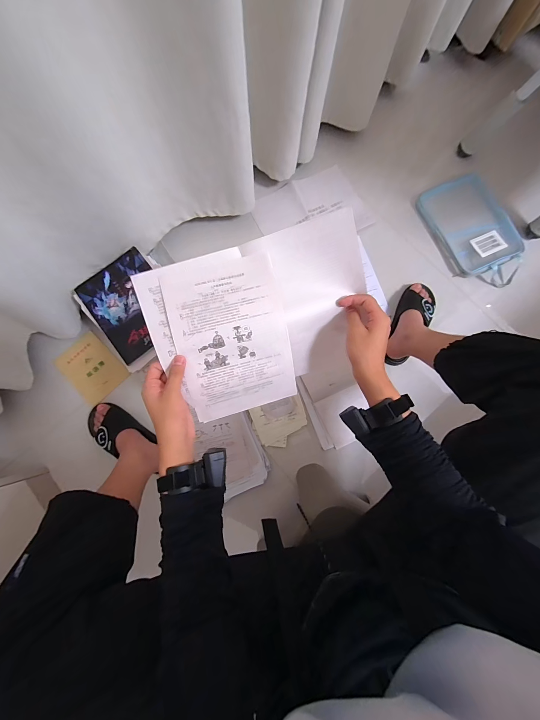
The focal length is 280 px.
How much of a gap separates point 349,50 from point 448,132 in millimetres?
732

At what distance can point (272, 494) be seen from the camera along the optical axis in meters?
0.751

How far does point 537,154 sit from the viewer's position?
1.037 m

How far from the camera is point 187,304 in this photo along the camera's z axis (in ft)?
1.425

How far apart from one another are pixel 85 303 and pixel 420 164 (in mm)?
1461

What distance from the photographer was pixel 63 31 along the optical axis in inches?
15.65

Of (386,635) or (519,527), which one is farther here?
(519,527)

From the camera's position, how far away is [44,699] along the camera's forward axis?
31.9cm

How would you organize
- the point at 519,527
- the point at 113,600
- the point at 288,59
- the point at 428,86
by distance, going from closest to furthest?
the point at 519,527 < the point at 113,600 < the point at 288,59 < the point at 428,86

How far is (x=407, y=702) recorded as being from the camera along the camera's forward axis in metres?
0.221

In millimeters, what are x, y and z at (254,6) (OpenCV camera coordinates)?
(-29, -667, 522)

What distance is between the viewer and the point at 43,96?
0.435m

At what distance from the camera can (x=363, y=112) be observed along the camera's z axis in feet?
2.806

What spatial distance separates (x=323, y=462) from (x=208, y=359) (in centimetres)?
51.1

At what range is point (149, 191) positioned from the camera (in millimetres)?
701

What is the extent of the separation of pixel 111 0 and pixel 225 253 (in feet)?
1.239

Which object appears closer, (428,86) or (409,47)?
(409,47)

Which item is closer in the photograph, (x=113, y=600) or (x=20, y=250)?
(x=113, y=600)

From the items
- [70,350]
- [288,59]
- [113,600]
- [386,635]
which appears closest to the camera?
[386,635]

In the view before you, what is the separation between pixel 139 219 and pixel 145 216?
18 millimetres

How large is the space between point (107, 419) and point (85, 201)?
21.09 inches

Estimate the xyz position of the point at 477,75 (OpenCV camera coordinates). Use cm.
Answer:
(78.6, -107.9, 104.9)

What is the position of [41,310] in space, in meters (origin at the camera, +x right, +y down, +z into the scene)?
(-0.555, -0.120, 0.670)
